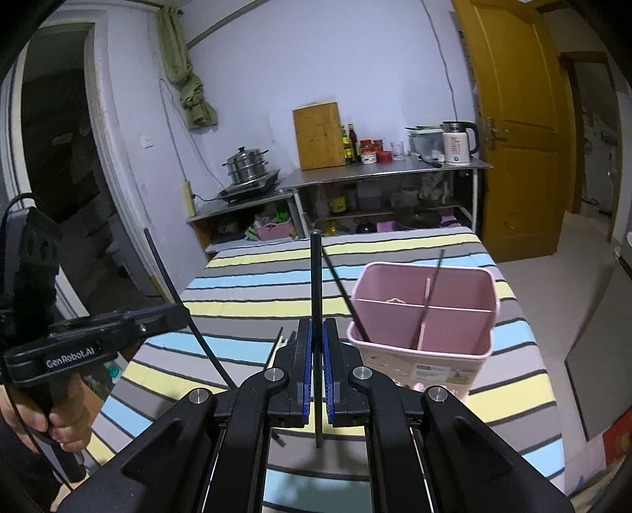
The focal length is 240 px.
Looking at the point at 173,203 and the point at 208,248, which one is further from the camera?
the point at 208,248

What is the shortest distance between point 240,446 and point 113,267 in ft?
11.838

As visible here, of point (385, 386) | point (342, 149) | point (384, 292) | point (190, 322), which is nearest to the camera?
point (385, 386)

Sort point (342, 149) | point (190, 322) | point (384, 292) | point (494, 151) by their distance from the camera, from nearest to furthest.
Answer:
point (190, 322)
point (384, 292)
point (494, 151)
point (342, 149)

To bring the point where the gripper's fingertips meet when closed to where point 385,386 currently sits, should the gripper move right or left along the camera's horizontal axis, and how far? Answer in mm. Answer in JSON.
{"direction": "right", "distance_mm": 23}

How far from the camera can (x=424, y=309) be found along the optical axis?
0.222m

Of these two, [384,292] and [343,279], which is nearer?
[384,292]

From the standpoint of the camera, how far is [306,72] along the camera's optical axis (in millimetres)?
1244

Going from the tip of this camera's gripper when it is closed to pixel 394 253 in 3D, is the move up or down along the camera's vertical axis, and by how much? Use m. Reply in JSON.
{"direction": "up", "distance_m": 0.061}

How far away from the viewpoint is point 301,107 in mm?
1385

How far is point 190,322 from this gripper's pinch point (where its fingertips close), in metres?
0.097

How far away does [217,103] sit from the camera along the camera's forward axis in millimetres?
1408

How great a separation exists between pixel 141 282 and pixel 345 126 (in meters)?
2.097

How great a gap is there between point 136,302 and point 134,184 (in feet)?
4.811

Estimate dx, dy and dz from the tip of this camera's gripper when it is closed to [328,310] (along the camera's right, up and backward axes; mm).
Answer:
(25, -46, -294)

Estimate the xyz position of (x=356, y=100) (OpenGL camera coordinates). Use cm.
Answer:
(27.6, 106.1, -130.7)

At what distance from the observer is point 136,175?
3.318 feet

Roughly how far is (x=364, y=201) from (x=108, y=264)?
10.767ft

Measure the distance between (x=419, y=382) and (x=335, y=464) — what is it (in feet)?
0.433

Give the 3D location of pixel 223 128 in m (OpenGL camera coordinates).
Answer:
(-0.670, 1.009, -1.514)

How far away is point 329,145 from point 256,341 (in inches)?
54.68

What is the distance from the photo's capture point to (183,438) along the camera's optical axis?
46 millimetres

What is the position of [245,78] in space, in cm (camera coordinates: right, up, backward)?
(-48.6, 131.0, -129.4)

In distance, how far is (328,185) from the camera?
4.994 ft

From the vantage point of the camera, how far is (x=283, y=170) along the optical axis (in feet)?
5.403

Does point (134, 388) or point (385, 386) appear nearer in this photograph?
point (385, 386)

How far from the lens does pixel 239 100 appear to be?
4.562 ft
